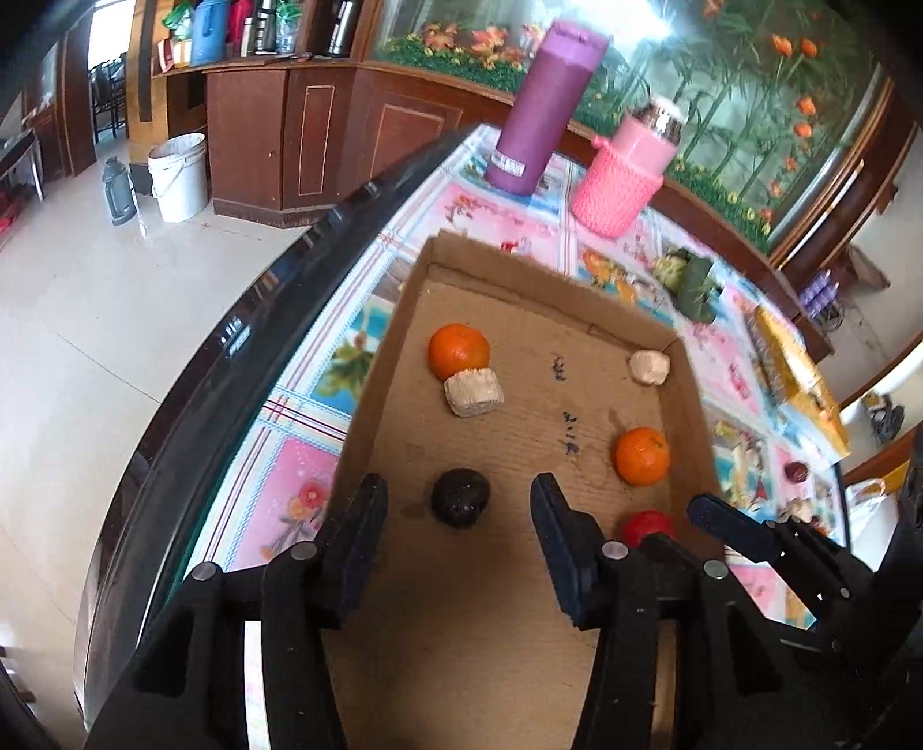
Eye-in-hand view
Q: When painting this scene from back to front, would the dark round fruit seen at <462, 490> be painted after the purple bottle seen at <526, 162>?
A: yes
Q: If the image were flipped left-to-right, on which side of the red tomato seen at <649, 522> would the dark round fruit seen at <462, 490> be, right or left?
A: right
Q: To slide the red tomato seen at <649, 522> toward the dark round fruit seen at <462, 490>, which way should I push it, left or right, from the camera's view?
A: left
Q: A robot must accept the correct claim about distance to the camera. Which does it accept: the dark round fruit seen at <462, 490> is nearer or the purple bottle seen at <526, 162> is nearer?
A: the dark round fruit is nearer
